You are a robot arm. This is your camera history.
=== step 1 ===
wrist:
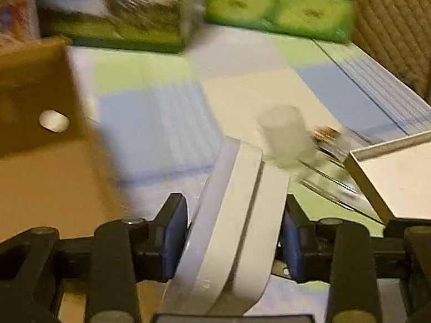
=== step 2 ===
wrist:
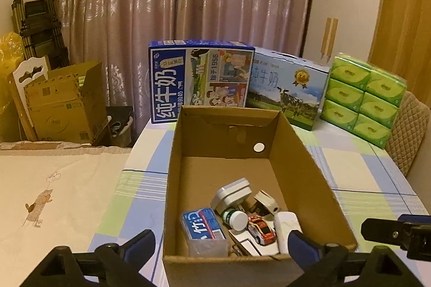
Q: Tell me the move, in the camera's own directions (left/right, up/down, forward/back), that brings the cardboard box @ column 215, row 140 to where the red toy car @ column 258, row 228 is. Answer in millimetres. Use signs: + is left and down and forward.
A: [-72, +159, -146]
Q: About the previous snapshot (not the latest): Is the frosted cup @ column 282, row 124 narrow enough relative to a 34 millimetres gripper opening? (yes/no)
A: No.
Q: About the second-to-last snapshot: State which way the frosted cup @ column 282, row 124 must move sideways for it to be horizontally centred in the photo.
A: left
